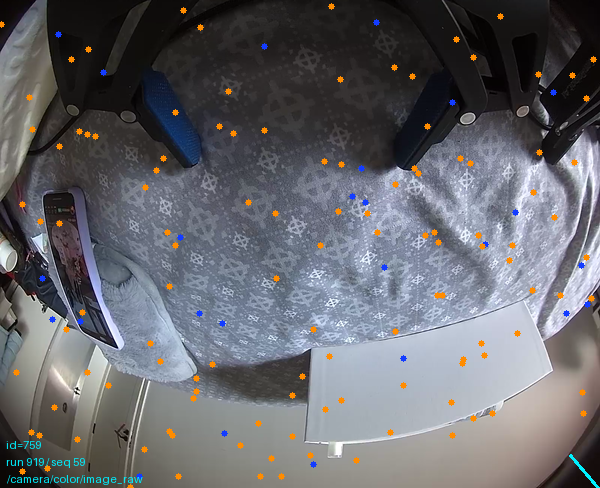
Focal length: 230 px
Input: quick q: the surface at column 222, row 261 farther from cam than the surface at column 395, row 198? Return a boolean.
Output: True
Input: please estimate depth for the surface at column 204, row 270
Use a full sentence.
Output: From the lens, the surface at column 204, row 270 is about 17.8 centimeters away.
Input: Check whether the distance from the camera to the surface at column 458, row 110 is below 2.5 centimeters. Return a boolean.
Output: False
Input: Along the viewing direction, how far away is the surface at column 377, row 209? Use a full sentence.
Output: The range from the camera to the surface at column 377, row 209 is 13.6 centimeters.
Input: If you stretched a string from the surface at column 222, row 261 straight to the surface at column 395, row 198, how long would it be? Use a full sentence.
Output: A string stretched from the surface at column 222, row 261 to the surface at column 395, row 198 would measure 13.1 centimeters.
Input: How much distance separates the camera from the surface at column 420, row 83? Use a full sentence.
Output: The range from the camera to the surface at column 420, row 83 is 9.0 centimeters.
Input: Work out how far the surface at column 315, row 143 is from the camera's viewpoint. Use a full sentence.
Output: The surface at column 315, row 143 lies at roughly 11.7 centimeters from the camera.
